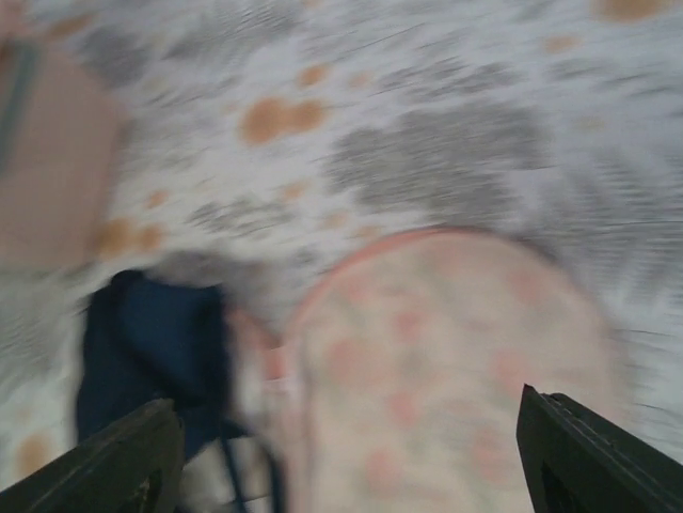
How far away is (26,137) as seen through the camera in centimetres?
34.8

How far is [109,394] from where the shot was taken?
313 millimetres

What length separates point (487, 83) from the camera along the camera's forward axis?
1.053 ft

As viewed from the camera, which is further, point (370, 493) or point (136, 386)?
point (136, 386)

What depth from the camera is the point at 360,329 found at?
304 mm

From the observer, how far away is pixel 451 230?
30.0 centimetres

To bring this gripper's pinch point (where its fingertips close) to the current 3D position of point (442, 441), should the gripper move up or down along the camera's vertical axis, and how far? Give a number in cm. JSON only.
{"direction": "down", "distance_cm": 7.3}

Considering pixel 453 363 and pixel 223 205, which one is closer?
pixel 453 363

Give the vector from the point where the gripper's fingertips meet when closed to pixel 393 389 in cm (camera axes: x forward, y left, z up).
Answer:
(18.9, -2.9, -4.8)

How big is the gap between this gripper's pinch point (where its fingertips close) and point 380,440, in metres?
0.20

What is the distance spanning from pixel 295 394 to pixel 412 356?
0.278 feet

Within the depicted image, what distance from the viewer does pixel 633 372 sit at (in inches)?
9.40

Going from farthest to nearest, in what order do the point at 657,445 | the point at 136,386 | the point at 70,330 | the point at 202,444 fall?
the point at 70,330, the point at 136,386, the point at 202,444, the point at 657,445

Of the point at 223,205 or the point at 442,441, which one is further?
the point at 223,205

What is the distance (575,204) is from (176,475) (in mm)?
263

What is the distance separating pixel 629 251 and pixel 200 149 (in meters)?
0.34

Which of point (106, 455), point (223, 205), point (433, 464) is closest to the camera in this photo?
point (106, 455)

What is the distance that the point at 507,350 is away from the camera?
0.872 feet

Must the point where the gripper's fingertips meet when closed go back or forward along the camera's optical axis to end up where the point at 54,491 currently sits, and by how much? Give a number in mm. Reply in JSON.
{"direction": "back", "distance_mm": 35}

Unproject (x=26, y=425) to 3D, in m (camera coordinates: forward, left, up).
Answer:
(0.394, 0.271, -0.145)

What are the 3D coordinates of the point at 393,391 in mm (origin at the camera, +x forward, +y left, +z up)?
(284, -32, -84)

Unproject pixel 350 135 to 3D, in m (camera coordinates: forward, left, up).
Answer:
(0.353, -0.007, 0.093)

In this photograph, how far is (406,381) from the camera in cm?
28.3

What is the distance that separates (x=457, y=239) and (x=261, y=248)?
5.81 inches

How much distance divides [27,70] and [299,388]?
0.978 ft

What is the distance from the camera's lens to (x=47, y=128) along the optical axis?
0.36m

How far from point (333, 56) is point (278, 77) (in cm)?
5.3
